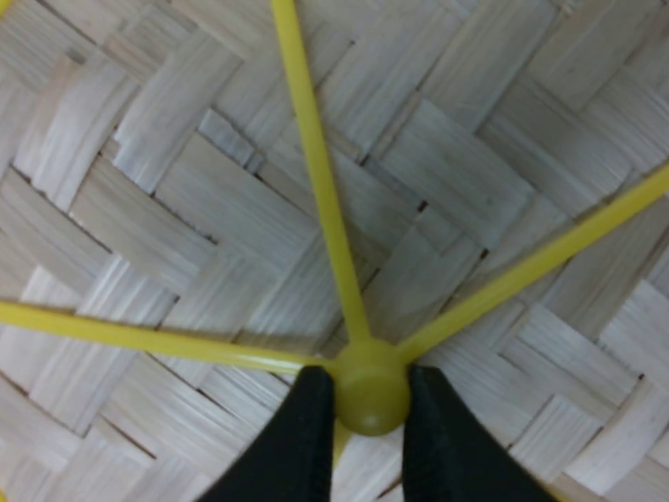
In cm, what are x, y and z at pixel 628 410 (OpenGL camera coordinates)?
(6.5, -3.5, -13.7)

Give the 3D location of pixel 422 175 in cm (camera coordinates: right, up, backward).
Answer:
(1.9, 1.6, -13.2)

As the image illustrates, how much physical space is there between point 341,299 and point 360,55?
0.164ft

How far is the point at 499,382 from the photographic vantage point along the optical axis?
13.5 cm

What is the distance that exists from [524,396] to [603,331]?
22mm

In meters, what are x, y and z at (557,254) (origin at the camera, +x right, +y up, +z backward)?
(0.047, -0.001, -0.131)

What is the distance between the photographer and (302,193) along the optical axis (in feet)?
0.431

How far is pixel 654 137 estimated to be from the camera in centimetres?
12.8

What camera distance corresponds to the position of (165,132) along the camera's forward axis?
13.1cm

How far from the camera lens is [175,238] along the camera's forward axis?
135mm

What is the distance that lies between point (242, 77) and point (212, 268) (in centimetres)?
4.0

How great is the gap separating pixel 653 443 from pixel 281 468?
0.098 m

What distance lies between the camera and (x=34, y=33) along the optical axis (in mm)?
132

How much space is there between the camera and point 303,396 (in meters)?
0.100

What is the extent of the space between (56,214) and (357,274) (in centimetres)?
6.6

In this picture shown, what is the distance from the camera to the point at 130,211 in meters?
0.135

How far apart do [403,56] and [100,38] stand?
0.061m

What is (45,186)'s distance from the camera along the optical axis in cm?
13.7
